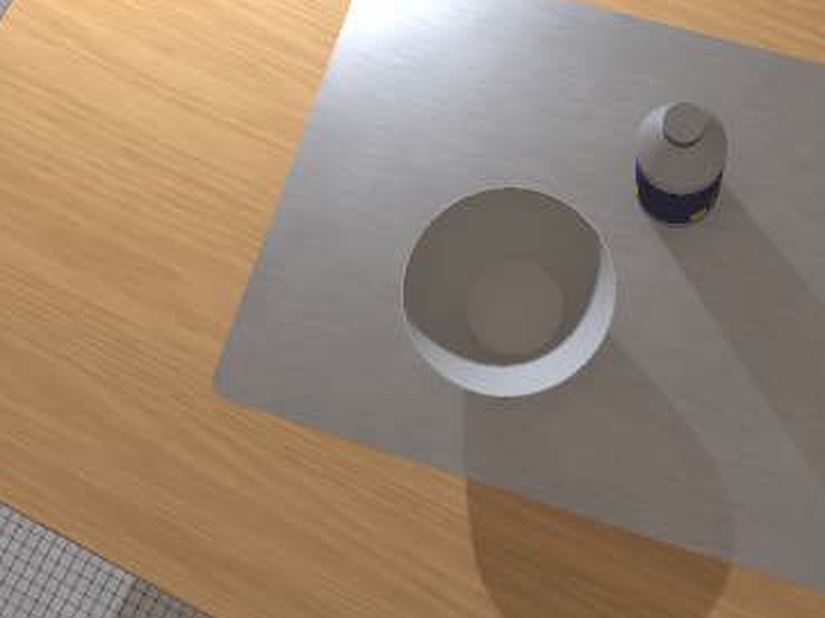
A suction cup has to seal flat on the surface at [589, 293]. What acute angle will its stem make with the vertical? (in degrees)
56°
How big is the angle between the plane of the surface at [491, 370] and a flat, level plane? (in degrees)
55°
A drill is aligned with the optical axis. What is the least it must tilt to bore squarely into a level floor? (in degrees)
14°
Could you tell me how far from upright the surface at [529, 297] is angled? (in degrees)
90°
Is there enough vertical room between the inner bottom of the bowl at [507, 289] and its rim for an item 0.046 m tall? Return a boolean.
true
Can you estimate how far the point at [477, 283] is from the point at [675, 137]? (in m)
0.237 m
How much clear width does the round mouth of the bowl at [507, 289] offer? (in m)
0.163 m
